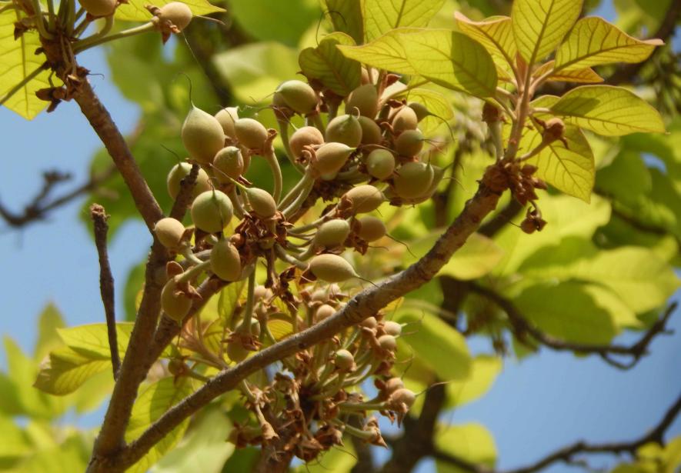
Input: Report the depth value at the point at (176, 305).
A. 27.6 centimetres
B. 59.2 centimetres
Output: B
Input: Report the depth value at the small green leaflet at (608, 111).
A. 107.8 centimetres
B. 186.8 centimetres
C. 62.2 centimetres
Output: C
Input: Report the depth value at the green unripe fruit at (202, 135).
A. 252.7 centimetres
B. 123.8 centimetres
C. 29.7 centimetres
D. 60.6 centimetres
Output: D
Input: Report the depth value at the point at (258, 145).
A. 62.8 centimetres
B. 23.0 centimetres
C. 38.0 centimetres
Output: A
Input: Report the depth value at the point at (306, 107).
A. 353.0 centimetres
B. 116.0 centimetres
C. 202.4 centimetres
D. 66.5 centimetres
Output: D
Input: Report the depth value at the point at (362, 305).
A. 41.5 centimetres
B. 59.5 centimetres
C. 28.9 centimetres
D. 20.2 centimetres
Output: B
